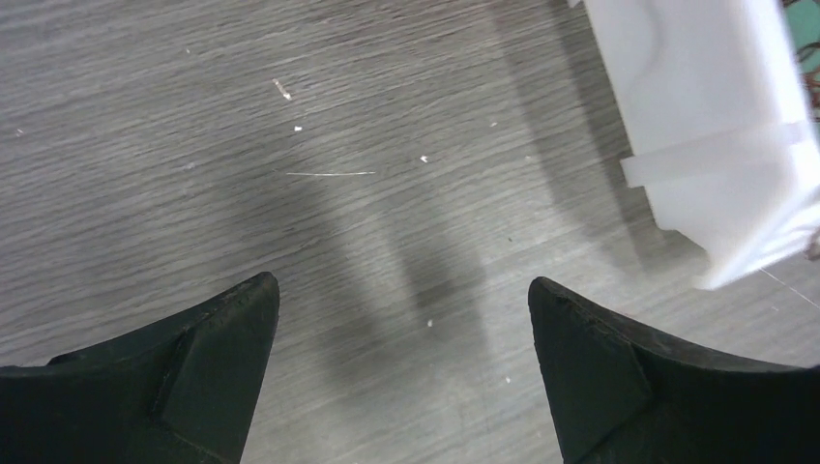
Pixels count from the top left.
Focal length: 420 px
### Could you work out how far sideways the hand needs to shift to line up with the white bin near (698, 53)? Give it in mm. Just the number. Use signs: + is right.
+109

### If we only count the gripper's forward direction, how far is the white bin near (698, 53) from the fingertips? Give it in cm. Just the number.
6.6

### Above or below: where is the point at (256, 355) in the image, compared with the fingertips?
below

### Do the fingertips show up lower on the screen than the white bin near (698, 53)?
yes

